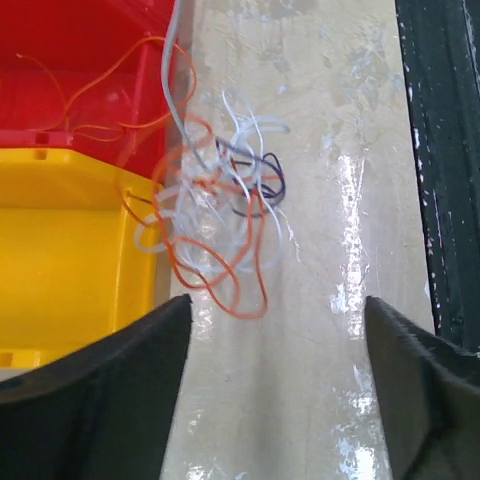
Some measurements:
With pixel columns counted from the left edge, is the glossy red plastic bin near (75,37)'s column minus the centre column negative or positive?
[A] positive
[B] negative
[B]
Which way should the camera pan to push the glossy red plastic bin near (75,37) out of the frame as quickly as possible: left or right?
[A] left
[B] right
[B]
